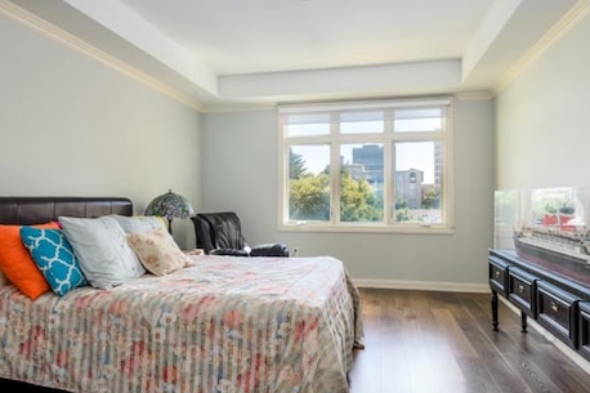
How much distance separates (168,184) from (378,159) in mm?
2705

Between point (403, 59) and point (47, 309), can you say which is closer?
point (47, 309)

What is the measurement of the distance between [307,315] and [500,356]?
71.9 inches

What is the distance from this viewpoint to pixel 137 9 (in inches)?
121

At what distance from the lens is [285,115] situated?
5.06 metres

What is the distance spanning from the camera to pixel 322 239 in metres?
4.95

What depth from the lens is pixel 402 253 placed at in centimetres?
470

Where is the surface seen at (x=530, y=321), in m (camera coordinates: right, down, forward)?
(2.21, 1.17, 3.38)

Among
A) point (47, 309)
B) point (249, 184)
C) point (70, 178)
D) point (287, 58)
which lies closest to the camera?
point (47, 309)

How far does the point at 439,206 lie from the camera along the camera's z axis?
4.68 m

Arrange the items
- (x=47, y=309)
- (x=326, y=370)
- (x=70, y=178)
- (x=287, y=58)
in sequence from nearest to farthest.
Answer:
(x=326, y=370), (x=47, y=309), (x=70, y=178), (x=287, y=58)

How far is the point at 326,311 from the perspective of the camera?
1904mm

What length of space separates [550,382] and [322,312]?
5.56ft

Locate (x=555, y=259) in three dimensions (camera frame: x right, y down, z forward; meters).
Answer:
(1.64, 0.40, 2.25)

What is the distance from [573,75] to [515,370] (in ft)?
7.01

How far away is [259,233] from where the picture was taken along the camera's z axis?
202 inches

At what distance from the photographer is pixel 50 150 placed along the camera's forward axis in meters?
2.85

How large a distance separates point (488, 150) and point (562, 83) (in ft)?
5.86

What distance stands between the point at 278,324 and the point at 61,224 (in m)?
1.58

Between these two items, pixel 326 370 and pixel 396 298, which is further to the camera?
pixel 396 298

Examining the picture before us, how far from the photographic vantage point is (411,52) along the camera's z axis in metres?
3.92

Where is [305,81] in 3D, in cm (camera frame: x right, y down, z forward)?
(14, -143, 451)
